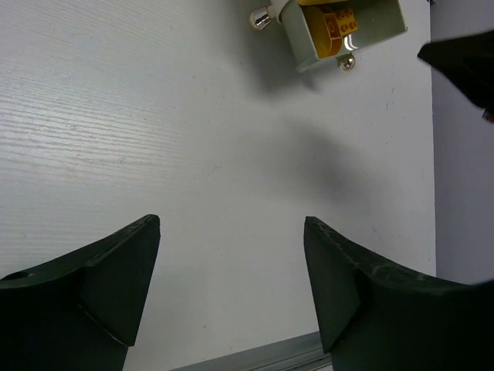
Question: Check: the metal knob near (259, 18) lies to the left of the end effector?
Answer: No.

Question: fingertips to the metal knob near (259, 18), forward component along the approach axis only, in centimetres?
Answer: 30.7

